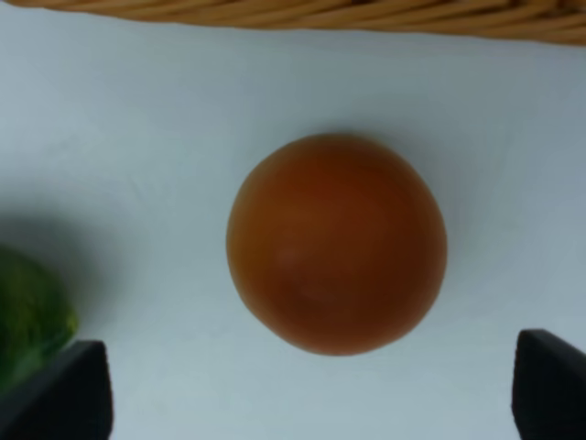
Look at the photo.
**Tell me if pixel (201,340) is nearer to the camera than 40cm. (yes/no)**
Yes

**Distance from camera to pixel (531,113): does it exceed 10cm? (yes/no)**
Yes

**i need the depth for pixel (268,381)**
Approximately 21.2cm

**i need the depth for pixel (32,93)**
Approximately 20.7cm

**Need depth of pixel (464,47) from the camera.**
Approximately 20.2cm

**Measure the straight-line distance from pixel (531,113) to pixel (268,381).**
Approximately 14.0cm

